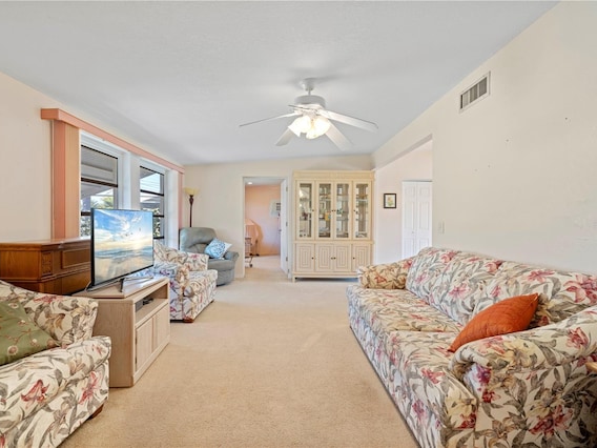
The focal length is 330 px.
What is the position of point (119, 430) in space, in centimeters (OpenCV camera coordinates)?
(-97, 112, 176)

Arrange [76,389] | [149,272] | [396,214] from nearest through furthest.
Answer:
1. [76,389]
2. [149,272]
3. [396,214]

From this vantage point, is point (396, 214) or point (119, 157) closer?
point (119, 157)

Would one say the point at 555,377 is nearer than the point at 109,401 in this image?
Yes

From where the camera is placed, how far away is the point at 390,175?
6219 millimetres

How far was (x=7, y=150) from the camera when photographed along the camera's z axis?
7.75ft

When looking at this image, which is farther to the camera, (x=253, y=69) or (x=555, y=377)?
(x=253, y=69)

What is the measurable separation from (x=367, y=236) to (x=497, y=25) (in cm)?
417

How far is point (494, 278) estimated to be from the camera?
6.70 ft

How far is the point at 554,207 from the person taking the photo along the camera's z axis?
1898 mm

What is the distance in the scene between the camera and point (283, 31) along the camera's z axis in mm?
1934

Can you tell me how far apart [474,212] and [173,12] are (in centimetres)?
255

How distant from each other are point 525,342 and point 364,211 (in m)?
4.69

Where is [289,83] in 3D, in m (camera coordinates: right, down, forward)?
(-0.07, -1.15, 2.68)

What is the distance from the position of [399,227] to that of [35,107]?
556cm

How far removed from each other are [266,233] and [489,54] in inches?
326

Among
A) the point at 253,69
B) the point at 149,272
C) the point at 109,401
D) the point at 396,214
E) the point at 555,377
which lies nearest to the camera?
the point at 555,377

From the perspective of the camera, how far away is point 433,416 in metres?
1.42

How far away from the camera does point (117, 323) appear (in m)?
2.21

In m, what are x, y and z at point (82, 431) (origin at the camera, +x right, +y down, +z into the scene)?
(-1.16, 1.12, 1.74)

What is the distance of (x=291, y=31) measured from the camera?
1.94m

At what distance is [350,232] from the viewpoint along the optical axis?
5900mm

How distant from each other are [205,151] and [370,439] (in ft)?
14.8
